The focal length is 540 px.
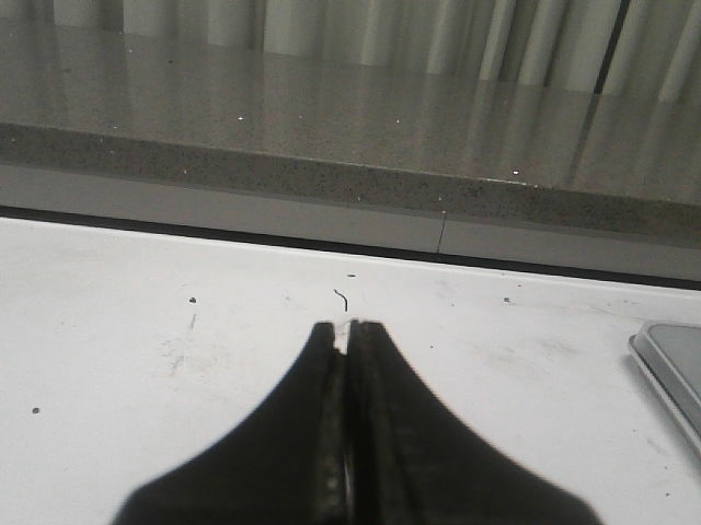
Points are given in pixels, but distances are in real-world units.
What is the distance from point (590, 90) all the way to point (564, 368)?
864mm

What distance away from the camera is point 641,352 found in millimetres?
405

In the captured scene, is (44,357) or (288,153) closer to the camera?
(44,357)

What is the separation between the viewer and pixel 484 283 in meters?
0.53

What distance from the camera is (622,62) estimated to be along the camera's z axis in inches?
42.73

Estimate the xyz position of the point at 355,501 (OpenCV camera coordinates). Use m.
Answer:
(0.001, 0.041, 0.084)

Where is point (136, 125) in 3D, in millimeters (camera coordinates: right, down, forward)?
(-213, -112, 536)

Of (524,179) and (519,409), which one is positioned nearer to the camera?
(519,409)

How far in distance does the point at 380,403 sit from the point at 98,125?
1.705ft

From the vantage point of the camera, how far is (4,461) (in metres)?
0.29

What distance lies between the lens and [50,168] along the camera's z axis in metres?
0.51

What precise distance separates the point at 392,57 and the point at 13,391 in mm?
960

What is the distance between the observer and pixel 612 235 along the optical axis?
53.7 centimetres

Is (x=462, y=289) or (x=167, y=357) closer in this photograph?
(x=167, y=357)

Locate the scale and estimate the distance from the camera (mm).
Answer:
(674, 362), 375 mm

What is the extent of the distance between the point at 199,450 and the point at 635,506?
250 mm

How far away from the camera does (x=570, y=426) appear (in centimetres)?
36.1

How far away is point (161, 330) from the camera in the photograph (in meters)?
0.40
